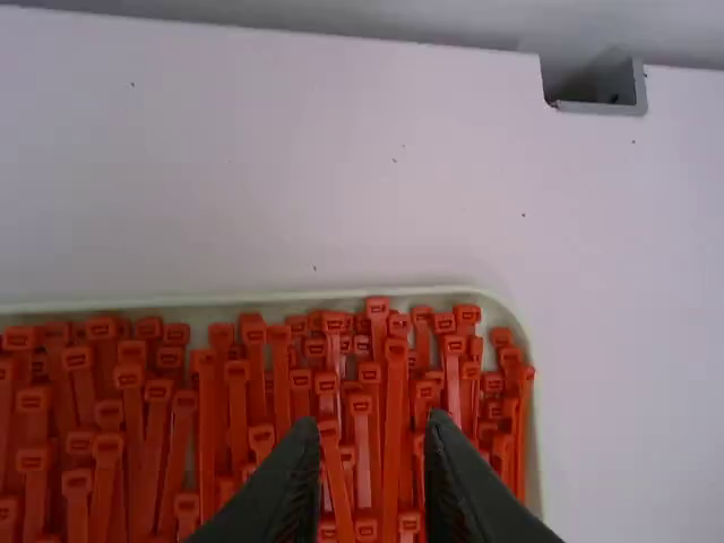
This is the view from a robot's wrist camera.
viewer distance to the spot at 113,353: 159 millimetres
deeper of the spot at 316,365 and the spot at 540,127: the spot at 540,127
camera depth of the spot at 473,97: 221 millimetres
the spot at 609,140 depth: 240 millimetres
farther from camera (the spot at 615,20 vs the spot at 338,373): the spot at 615,20
